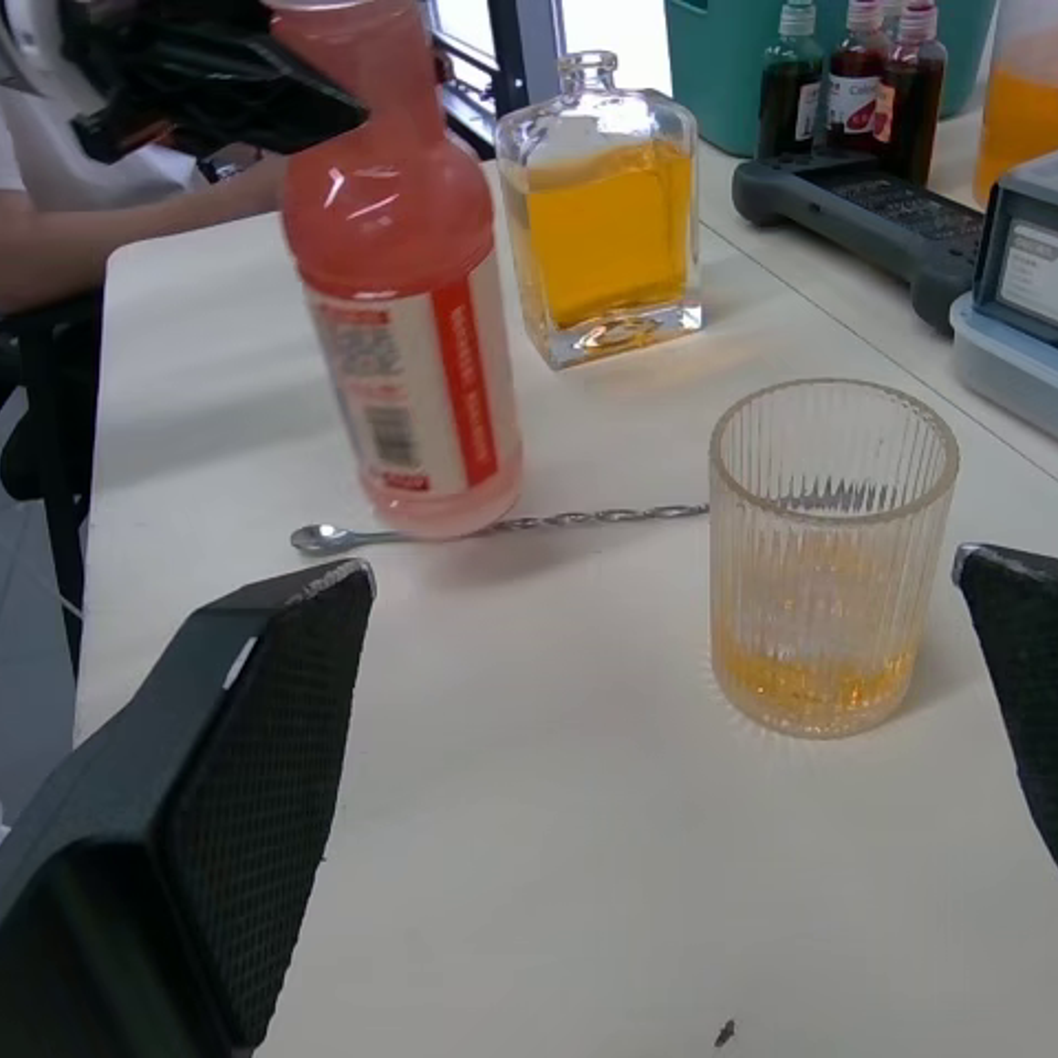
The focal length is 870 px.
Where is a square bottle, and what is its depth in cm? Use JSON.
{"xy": [602, 210], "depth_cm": 41.6}
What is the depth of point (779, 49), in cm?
54.7
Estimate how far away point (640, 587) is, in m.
0.333
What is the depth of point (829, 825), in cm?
25.6
